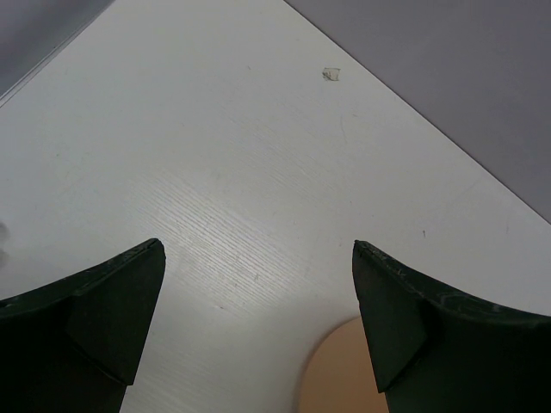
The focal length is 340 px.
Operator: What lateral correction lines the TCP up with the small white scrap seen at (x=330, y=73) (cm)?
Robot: right: 9.0
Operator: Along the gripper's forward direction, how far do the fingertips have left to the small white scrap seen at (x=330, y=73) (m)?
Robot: 0.376
